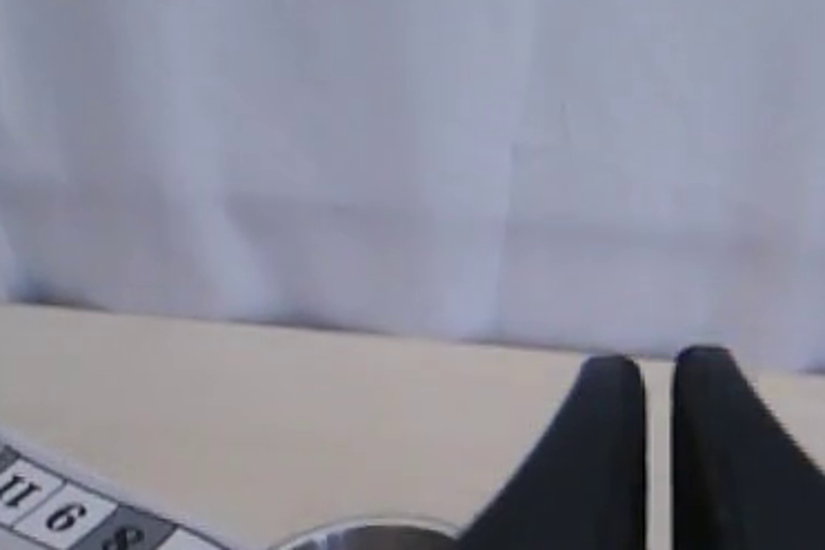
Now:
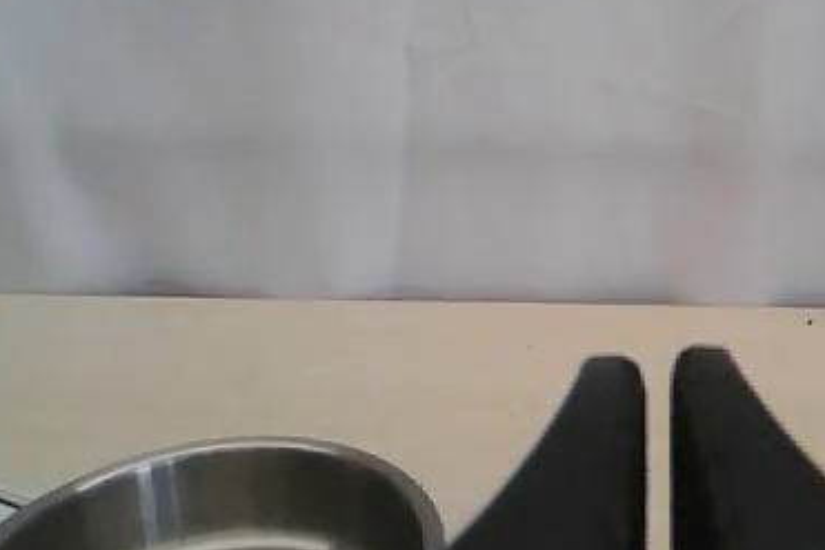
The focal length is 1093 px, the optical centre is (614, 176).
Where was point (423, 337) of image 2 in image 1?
[514, 387]
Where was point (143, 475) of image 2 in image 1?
[320, 542]
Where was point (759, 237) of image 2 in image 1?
[797, 316]
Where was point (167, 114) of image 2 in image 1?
[314, 190]
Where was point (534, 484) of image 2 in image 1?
on the gripper
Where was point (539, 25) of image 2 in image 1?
[624, 141]
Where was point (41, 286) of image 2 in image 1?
[205, 312]
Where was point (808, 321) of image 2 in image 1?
out of view
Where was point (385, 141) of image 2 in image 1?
[490, 222]
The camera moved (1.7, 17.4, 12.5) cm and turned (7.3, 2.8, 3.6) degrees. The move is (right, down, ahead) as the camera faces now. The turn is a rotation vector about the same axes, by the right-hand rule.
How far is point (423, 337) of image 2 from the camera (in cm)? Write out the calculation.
In image 1: (514, 387)
Lens distortion: small
Corrected for the turn = (514, 387) rotated by (-7.3, -2.8, -3.6) degrees = (474, 545)
Shift in y = 545 - 337 = 208 px
Pixels from centre = 545 - 176 = 369 px
Depth = (focal length * move down - pixels from centre * move ahead) / shift = (1093 * 17.4 - 369 * 12.5) / 208 = (19018.2 - 4612.5) / 208 = 14405.7 / 208 = 69.3 cm
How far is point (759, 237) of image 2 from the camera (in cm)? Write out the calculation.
In image 1: (797, 316)
Lens distortion: small
Corrected for the turn = (797, 316) rotated by (-7.3, -2.8, -3.6) degrees = (759, 449)
Shift in y = 449 - 237 = 212 px
Pixels from centre = 449 - 176 = 273 px
Depth = (focal length * move down - pixels from centre * move ahead) / shift = (1093 * 17.4 - 273 * 12.5) / 212 = (19018.2 - 3412.5) / 212 = 15605.7 / 212 = 73.6 cm
